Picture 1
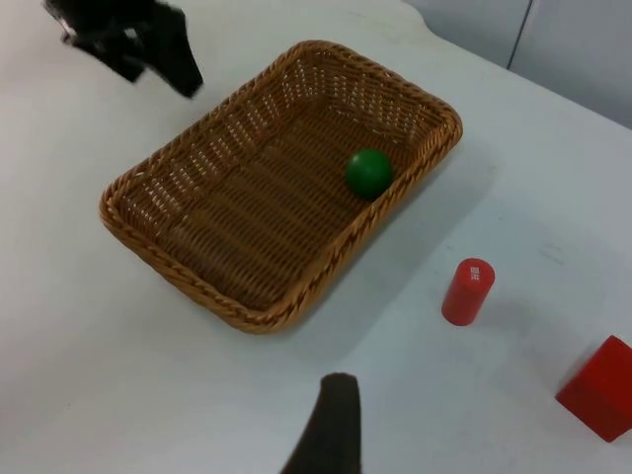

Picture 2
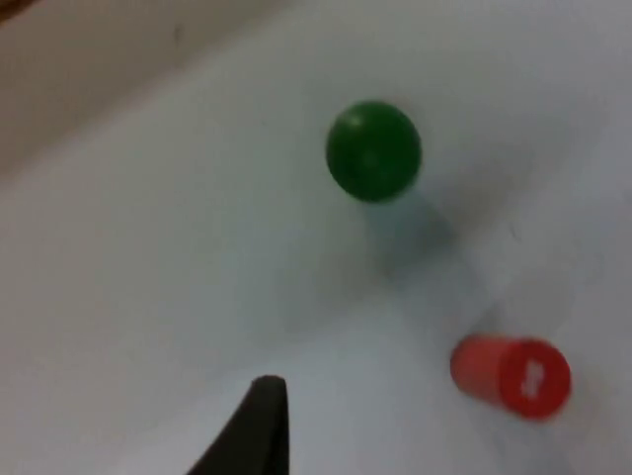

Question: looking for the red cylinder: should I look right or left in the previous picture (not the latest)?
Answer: Right.

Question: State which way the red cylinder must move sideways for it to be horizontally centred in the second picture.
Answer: Left.

